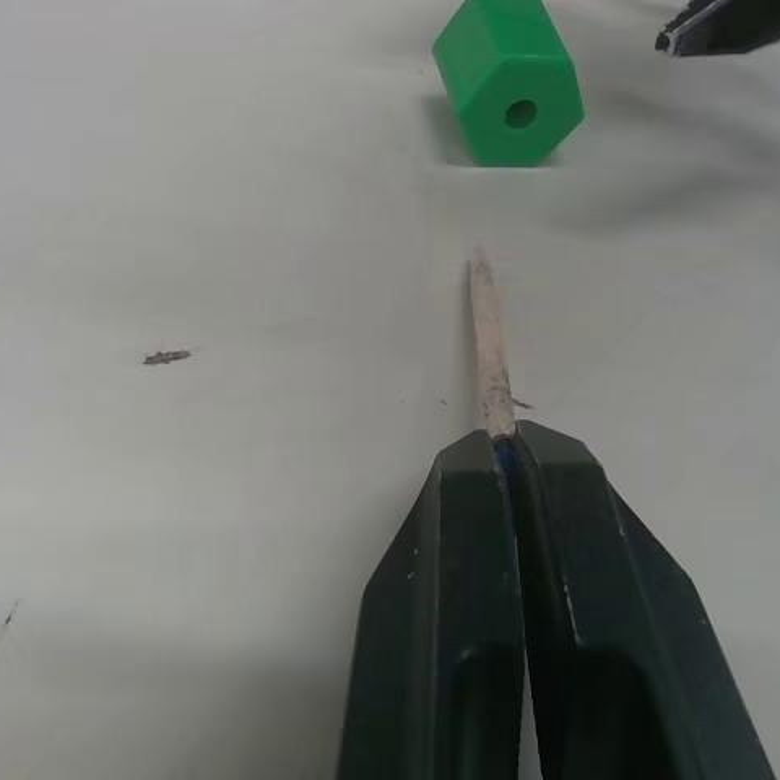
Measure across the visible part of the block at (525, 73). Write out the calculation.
True span ~ 2.8 cm
Endpoints: (448, 100), (570, 59)
Span in pixels = sqrt((570 - 448)**2 + (100 - 59)**2) = 129 px
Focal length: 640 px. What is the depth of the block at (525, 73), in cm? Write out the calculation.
Distance = focal length * true span / span in pixels = 640 * 2.8 / 129 = 13.9 cm
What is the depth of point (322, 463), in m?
0.101
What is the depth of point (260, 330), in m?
0.113
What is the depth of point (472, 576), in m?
0.062
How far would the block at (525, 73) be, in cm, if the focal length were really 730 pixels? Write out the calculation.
Distance = focal length * true span / span in pixels = 730 * 2.8 / 129 = 15.8 cm
